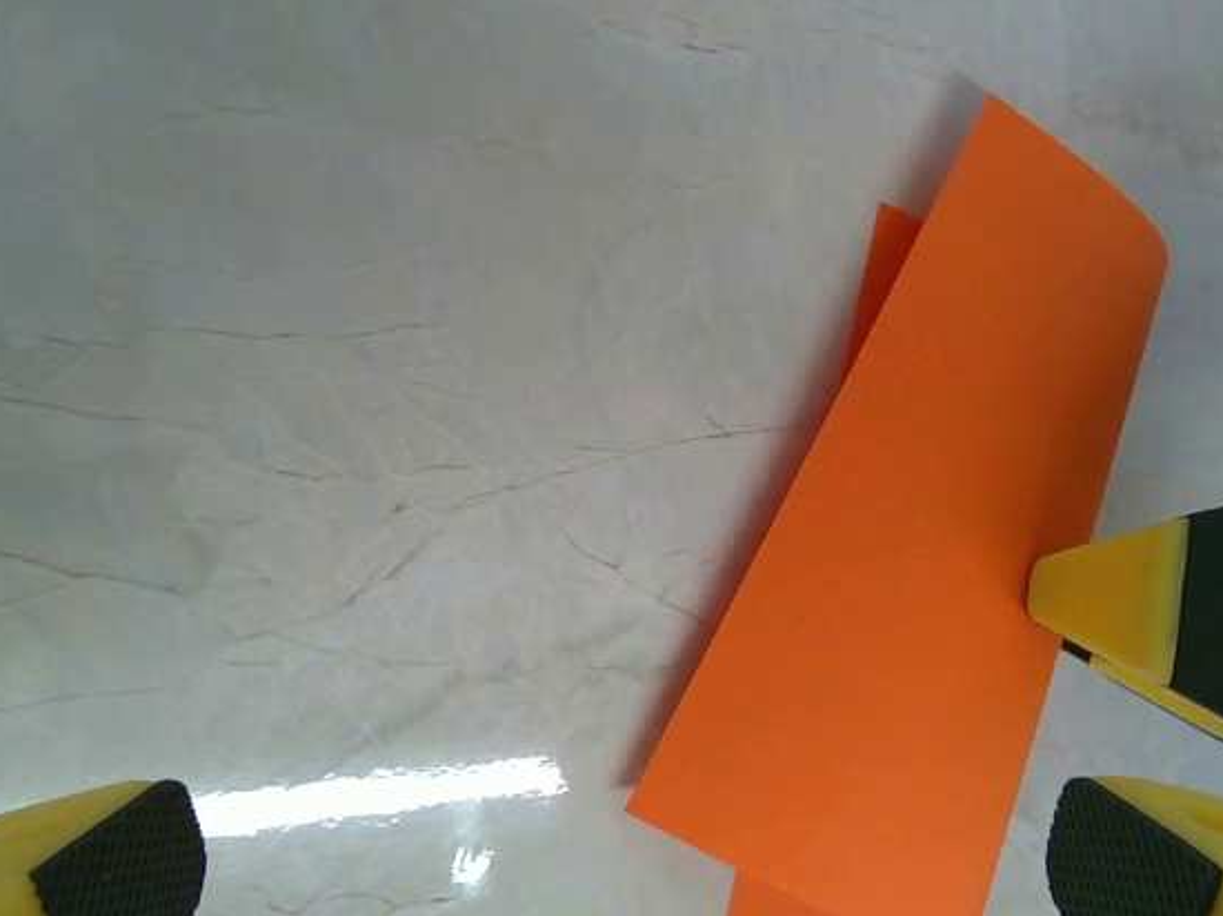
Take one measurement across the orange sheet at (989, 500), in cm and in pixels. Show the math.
Actual span ≈ 19.6 cm
Opposite edges: (791, 897), (1135, 209)
Apparent span = √((1135 - 791)² + (897 - 209)²) = 769 px
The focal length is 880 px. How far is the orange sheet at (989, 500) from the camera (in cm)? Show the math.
Depth = focal length × actual span / apparent span = 880 × 19.6 / 769 = 22.4 cm
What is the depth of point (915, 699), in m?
0.21
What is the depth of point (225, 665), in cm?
14.6
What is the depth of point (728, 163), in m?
0.18
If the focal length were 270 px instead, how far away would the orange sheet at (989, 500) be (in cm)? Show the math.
Depth = focal length × actual span / apparent span = 270 × 19.6 / 769 = 6.9 cm
